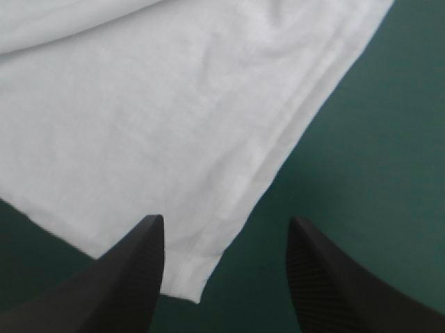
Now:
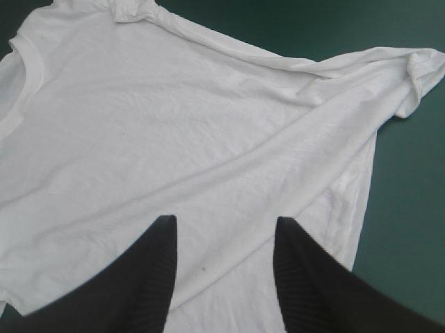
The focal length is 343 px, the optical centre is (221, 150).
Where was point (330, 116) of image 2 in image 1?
out of view
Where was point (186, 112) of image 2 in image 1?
out of view
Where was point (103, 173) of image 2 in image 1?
out of view
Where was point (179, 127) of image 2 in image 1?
out of view
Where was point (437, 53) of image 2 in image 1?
out of view
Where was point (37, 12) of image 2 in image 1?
out of view
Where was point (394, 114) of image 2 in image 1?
out of view
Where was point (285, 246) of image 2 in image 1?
on the gripper
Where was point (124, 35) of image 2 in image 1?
out of view
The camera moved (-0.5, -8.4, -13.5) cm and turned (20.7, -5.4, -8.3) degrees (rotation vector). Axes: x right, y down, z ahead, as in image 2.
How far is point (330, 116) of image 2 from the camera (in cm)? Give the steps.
Match in image 1: out of view, so can't triangulate
Estimated depth ≈ 38.4 cm
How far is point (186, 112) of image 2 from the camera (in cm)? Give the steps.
Match in image 1: out of view, so can't triangulate
Estimated depth ≈ 41.5 cm
